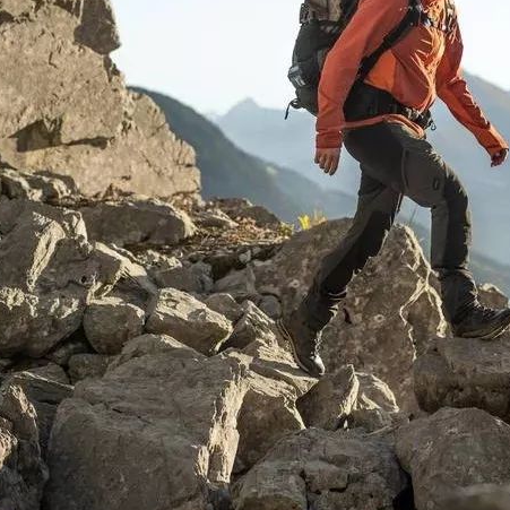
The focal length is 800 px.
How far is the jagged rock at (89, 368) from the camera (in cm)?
678.9
